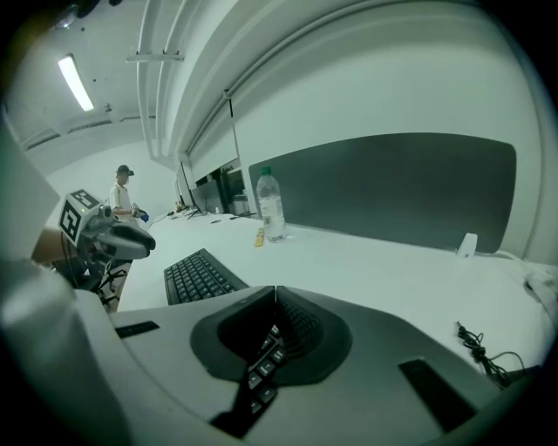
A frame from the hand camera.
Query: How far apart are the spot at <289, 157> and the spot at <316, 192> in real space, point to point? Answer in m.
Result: 0.136
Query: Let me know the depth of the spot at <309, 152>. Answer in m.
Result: 0.329
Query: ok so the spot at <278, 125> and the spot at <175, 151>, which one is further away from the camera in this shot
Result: spot at <175, 151>
